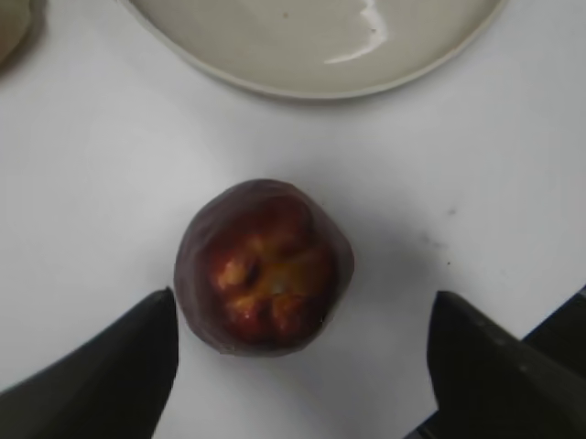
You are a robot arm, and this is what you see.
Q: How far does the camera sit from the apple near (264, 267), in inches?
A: 5 inches
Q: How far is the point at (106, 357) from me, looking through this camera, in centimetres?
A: 8 centimetres
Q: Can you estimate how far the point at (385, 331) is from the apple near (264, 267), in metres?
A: 0.11 metres
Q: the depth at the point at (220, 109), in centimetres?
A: 21 centimetres
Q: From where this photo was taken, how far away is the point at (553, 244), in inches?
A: 9 inches
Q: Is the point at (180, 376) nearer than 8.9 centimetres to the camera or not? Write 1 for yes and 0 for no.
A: 0
